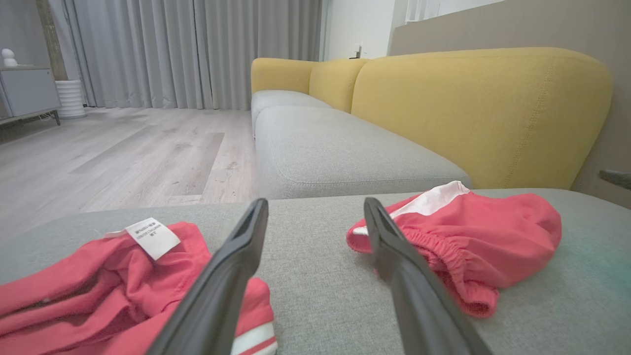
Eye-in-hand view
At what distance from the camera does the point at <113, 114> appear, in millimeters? About 2535 millimeters from the camera.
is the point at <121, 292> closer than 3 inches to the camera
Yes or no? no
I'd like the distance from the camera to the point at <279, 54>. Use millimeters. Estimated at 3172 millimeters.
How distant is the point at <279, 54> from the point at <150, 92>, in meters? ~1.719 meters
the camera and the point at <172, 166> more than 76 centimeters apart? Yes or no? yes
